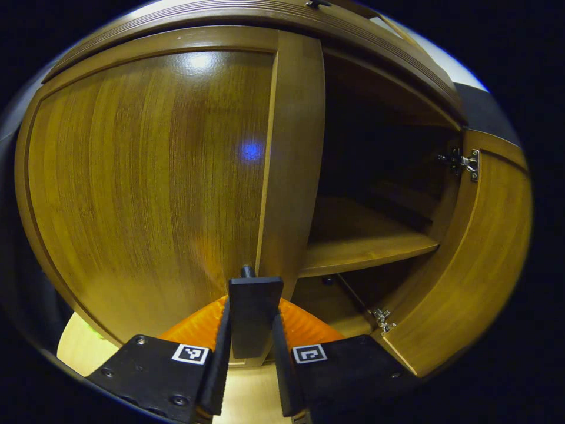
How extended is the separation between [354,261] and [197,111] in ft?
0.584

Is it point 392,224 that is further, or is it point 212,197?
point 392,224

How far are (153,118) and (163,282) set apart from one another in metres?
0.128

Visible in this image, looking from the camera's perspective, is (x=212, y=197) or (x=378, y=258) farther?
(x=378, y=258)

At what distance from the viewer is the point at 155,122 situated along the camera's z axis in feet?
0.249

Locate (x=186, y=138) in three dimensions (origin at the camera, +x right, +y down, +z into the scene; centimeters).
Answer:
(-5.1, -4.6, 8.6)

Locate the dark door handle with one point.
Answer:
[254,315]

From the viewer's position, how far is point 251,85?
83mm

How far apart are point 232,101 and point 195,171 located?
5.0 centimetres

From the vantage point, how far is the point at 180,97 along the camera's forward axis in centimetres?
7.5

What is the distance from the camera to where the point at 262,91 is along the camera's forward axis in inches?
3.39

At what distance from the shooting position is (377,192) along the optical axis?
0.381m

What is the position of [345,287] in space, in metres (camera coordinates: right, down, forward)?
(0.188, 0.241, 0.486)

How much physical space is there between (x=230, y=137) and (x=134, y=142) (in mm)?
57

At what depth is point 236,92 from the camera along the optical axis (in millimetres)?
83

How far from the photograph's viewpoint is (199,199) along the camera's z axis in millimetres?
101

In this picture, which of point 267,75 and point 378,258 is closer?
point 267,75

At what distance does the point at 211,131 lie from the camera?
88mm
